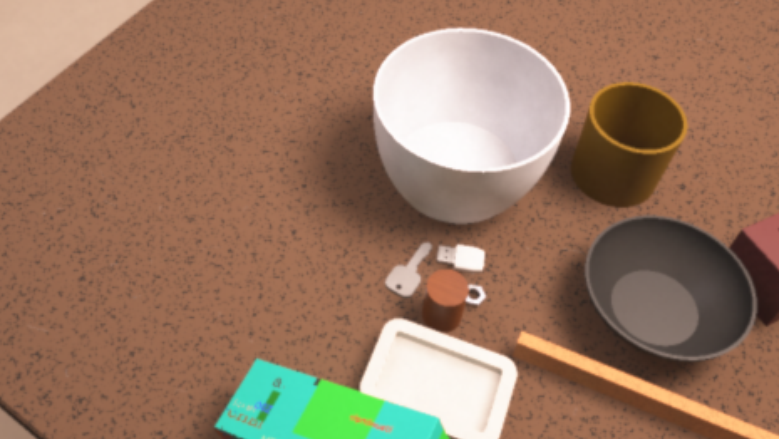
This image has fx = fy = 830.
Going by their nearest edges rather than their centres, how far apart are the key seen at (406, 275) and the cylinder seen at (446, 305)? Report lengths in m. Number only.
0.010
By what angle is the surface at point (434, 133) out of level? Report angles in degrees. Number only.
2
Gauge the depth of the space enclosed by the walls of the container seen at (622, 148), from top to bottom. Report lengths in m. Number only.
0.062
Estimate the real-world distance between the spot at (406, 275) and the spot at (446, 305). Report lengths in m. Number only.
0.055
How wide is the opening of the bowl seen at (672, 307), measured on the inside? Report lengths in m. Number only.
0.098
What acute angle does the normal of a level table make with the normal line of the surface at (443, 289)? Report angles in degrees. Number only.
0
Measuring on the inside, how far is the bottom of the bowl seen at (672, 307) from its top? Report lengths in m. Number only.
0.030
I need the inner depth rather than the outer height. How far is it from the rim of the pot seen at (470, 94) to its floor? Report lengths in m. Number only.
0.080
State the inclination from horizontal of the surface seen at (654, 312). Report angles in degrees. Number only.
0
